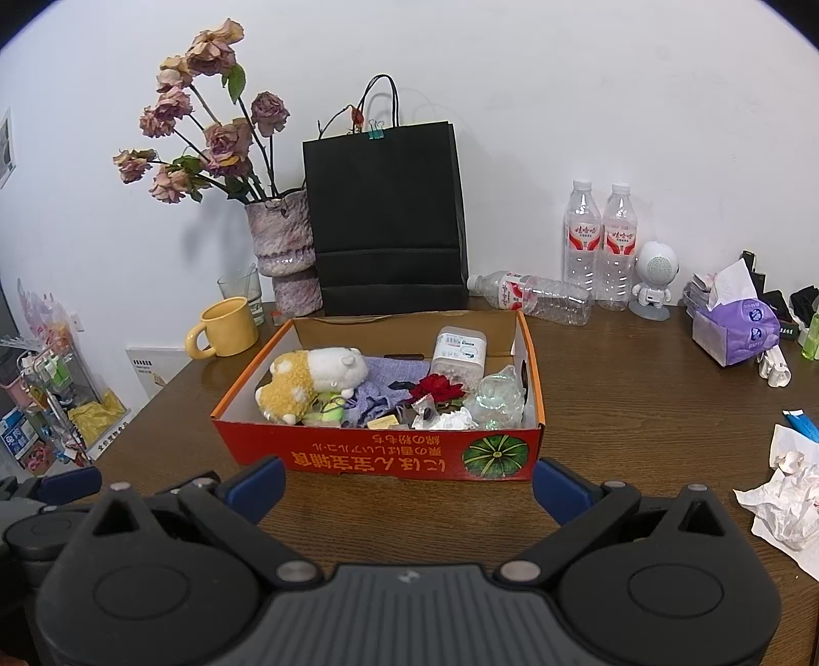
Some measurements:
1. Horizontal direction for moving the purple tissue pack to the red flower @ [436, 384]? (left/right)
Left
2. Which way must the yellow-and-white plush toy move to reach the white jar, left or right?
Right
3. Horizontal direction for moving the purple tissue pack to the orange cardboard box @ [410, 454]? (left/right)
Left
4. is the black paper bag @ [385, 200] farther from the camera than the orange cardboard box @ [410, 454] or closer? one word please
Farther
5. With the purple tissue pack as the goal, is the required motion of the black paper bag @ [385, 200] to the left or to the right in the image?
Right
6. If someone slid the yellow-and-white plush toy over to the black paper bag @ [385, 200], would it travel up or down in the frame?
Up
